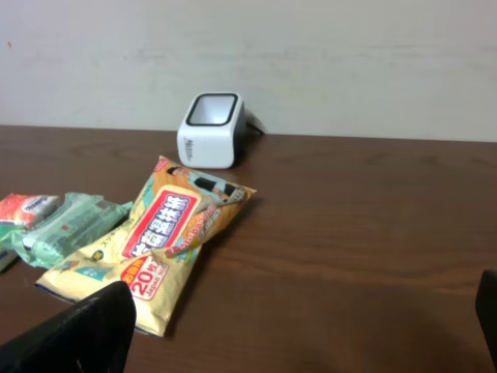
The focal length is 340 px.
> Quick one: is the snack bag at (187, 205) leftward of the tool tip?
Yes
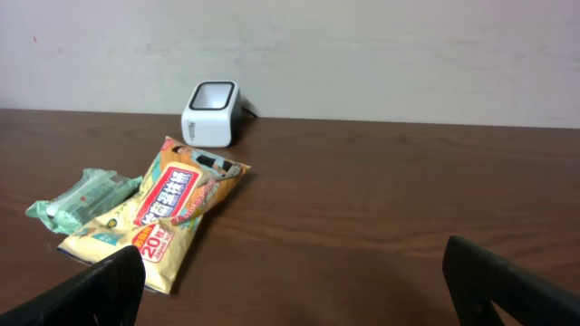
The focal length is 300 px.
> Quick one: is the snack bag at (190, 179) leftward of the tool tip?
Yes
